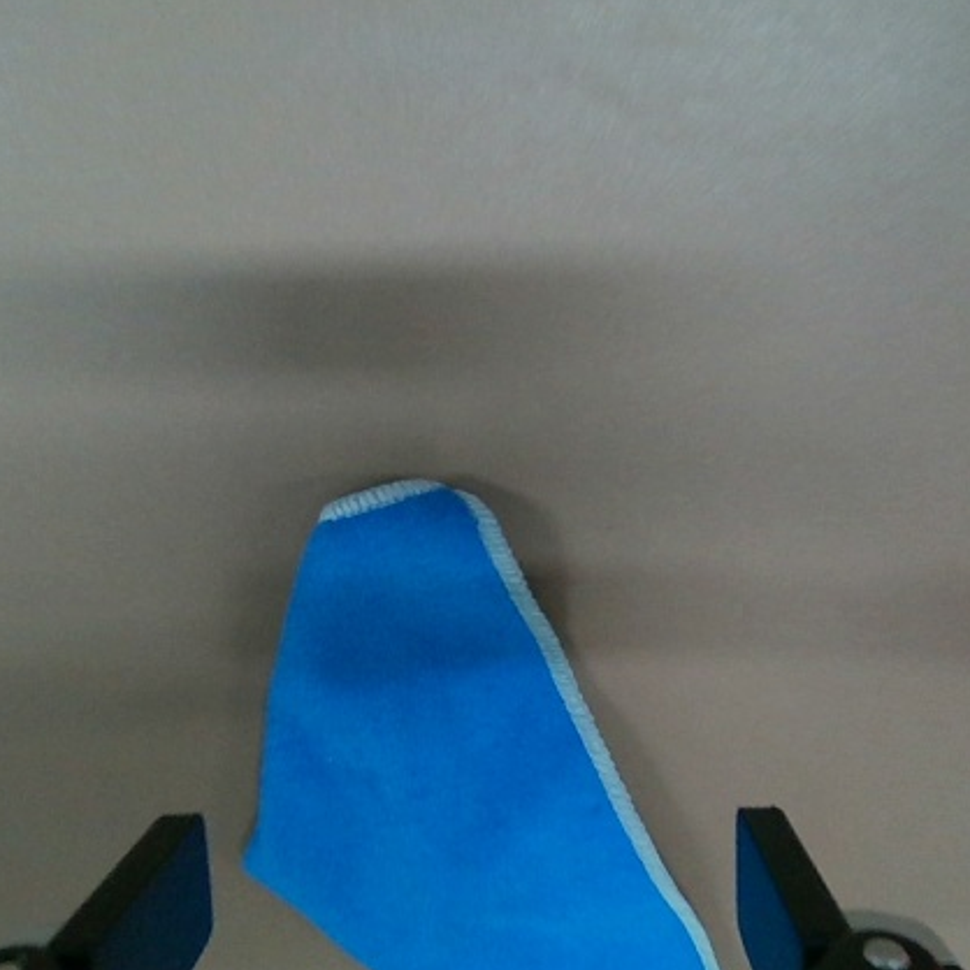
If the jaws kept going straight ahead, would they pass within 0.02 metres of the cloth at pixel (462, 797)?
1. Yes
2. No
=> 2
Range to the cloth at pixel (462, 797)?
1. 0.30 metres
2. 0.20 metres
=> 1
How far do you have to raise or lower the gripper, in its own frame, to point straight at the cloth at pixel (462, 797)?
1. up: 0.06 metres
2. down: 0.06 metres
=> 2
